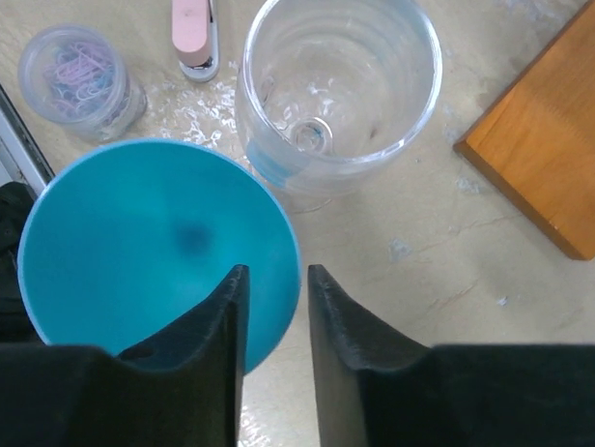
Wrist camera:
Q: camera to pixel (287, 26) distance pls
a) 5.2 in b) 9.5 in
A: a)
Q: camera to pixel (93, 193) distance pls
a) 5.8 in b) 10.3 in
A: a)
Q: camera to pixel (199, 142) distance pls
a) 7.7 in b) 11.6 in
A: b)
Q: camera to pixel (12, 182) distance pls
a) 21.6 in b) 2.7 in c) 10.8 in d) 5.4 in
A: c)
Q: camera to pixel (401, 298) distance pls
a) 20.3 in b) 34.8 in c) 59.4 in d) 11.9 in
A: d)
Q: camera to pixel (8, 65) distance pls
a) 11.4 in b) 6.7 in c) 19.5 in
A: a)
